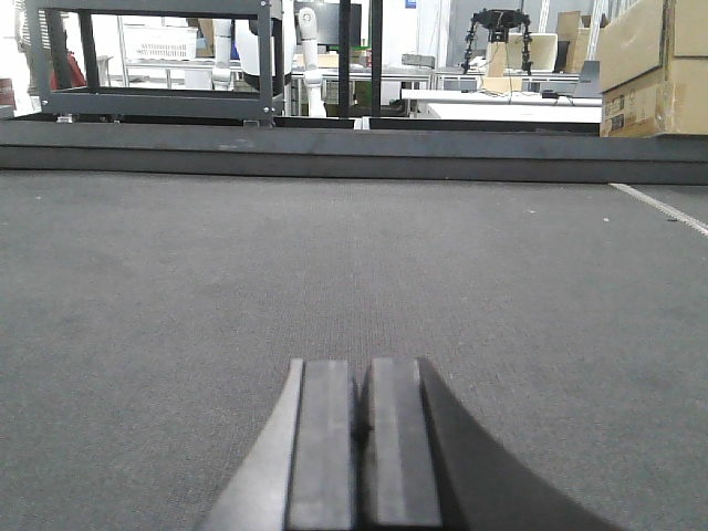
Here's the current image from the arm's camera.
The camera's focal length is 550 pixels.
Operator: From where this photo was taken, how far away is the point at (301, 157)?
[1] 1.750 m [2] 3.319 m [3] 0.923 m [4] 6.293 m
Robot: [3] 0.923 m
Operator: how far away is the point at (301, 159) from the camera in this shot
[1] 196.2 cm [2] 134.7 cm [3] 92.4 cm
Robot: [3] 92.4 cm
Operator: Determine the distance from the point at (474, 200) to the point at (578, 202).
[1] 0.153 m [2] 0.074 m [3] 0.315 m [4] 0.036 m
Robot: [1] 0.153 m
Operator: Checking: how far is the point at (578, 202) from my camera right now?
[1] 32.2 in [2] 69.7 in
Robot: [1] 32.2 in
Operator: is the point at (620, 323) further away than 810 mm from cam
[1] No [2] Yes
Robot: [1] No
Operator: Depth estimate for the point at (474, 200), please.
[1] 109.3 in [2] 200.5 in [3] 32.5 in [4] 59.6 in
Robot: [3] 32.5 in
